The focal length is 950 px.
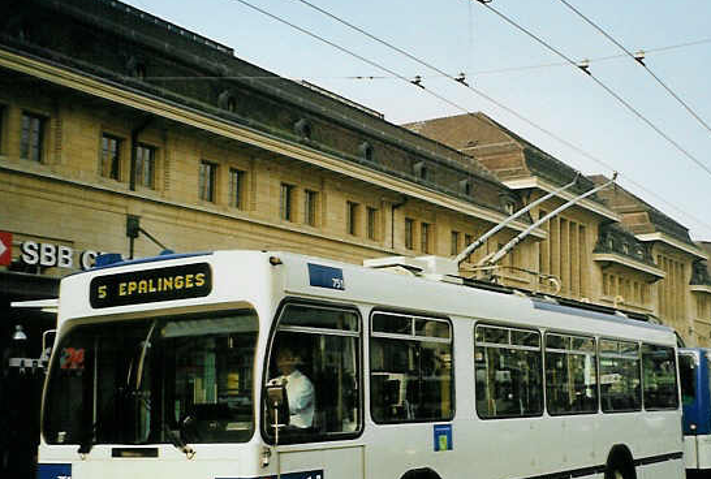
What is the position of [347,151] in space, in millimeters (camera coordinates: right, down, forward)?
(-254, -2755, 29977)

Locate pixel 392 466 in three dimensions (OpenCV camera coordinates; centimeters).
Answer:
(33, 204, 842)

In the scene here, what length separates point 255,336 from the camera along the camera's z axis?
733cm

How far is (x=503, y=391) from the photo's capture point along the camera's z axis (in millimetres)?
10480

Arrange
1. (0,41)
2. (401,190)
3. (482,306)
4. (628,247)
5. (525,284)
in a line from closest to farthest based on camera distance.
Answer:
(482,306), (0,41), (401,190), (525,284), (628,247)

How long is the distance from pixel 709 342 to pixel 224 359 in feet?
229

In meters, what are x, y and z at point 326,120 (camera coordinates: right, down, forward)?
(-0.88, -3.64, 29.27)

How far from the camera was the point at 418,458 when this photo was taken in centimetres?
882

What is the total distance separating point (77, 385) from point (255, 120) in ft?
60.6

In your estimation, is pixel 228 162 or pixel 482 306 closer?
pixel 482 306

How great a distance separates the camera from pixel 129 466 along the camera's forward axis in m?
7.57

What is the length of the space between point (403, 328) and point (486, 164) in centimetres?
3583

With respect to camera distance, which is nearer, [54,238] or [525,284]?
[54,238]

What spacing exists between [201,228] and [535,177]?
69.2 feet

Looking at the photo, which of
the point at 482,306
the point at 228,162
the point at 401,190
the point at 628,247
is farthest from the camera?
the point at 628,247

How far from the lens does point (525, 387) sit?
1097 centimetres

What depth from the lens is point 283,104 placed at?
90.0 ft

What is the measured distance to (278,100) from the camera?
27.2 metres

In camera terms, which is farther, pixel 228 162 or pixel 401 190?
pixel 401 190

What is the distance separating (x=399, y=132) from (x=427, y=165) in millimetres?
1856

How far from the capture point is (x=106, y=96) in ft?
70.2

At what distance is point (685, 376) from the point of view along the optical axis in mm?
18005

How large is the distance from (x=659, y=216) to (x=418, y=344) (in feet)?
183
